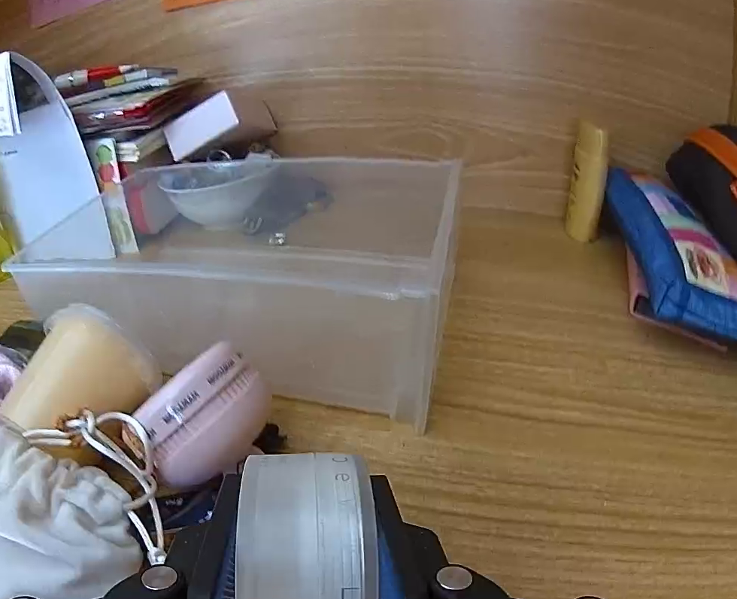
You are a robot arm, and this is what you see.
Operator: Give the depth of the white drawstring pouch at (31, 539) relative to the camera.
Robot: 4.2 inches
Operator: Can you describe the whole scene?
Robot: A clear plastic bin holding a bowl and a few small items sits on a wooden surface, with books and papers stacked behind it on the left. A white drawstring bag, a pink rounded item and a cream-coloured container are gathered in front of it. On the right are a yellow bottle, a blue pouch and a black and orange case.
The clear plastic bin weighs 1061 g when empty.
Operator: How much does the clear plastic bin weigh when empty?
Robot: It weighs 1061 g when empty.
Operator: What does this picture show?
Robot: It shows a wooden surface with a clear plastic bin on it, various small items around the bin, and part of a gripper at the bottom edge.
